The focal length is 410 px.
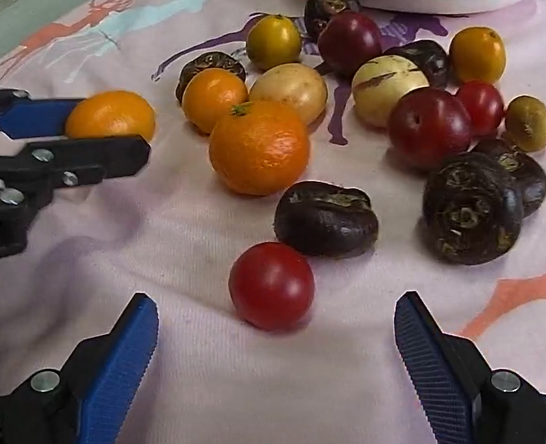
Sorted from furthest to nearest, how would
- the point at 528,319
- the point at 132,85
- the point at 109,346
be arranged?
the point at 132,85
the point at 528,319
the point at 109,346

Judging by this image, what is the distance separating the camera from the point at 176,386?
4.96 inches

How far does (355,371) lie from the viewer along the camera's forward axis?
12.4 centimetres

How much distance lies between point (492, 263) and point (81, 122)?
18.1 centimetres

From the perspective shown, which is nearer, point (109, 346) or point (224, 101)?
point (109, 346)

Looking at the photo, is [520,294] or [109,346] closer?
[109,346]

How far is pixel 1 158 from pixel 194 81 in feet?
0.42

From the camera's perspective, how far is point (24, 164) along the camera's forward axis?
4.47 inches

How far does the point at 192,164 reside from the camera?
213 mm

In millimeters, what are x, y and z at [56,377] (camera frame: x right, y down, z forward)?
(-46, 34, 74)

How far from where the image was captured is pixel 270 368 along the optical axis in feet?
0.42

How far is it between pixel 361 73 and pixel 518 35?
0.18 meters

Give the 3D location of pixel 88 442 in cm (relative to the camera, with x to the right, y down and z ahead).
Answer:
(-3.5, 4.3, 6.5)

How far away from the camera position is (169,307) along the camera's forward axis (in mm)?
149

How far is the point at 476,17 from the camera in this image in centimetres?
28.2

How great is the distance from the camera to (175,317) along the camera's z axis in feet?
0.48

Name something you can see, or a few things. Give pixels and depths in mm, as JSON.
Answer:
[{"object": "small red tomato", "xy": [271, 284], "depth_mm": 134}]
